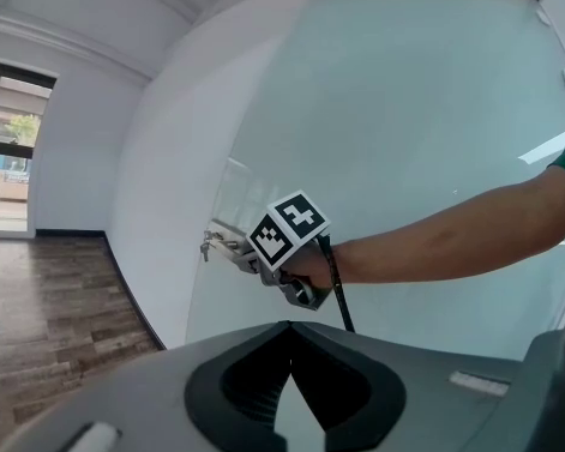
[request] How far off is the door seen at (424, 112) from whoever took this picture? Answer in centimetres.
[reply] The door seen at (424, 112) is at a depth of 28.9 centimetres.
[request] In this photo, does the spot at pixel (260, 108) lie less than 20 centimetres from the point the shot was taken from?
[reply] Nope
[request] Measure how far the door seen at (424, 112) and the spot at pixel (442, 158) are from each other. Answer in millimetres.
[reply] A string stretched from the door seen at (424, 112) to the spot at pixel (442, 158) would measure 114 millimetres.
